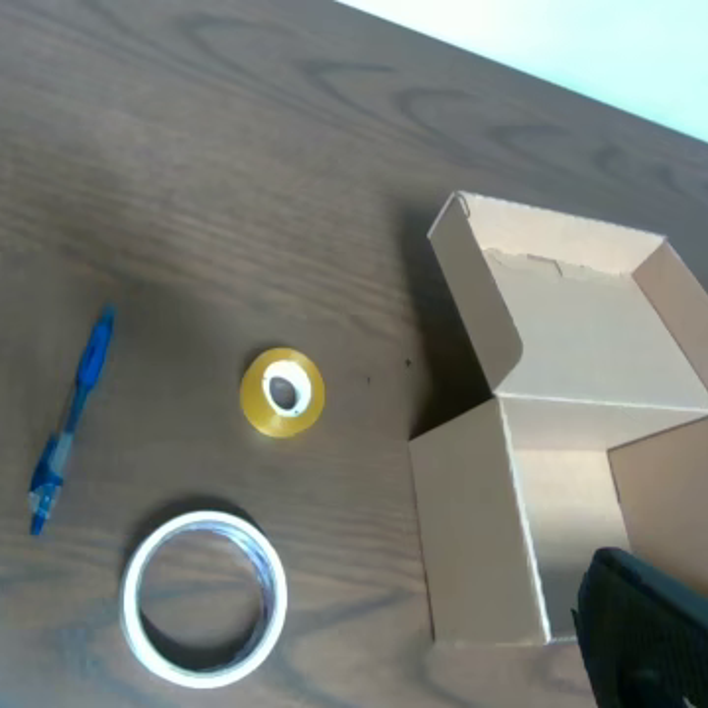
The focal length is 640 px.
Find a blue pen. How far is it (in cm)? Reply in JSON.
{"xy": [50, 469], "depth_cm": 35.6}
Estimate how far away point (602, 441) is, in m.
0.485
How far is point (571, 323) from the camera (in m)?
0.440
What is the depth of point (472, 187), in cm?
58.0
